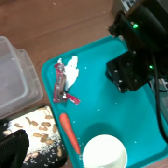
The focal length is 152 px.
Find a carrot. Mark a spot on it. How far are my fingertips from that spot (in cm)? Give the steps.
Where the fingertips would meet: pixel (99, 137), depth ~ 9.5 cm
Carrot: pixel (69, 133), depth ~ 44.4 cm
Ahead = object depth - fingertip depth = 44.4 - 9.5 = 34.9 cm
Right of the fingertips ~ -9.1 cm
Down from the fingertips ~ 11.0 cm
Distance = sqrt(ahead**2 + right**2 + down**2) = sqrt(34.9**2 + (-9.1)**2 + 11.0**2) = 37.7 cm
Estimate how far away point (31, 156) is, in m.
0.451
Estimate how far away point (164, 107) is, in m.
0.432
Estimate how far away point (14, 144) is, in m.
0.081
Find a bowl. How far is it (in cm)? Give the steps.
Location: (105, 151)
Edges: (83, 151), (126, 151)
Size in pixels = 126 - 83 = 43 px
True size ~ 11.6 cm
Distance = focal length * true size / size in pixels = 152 * 11.6 / 43 = 41.0 cm
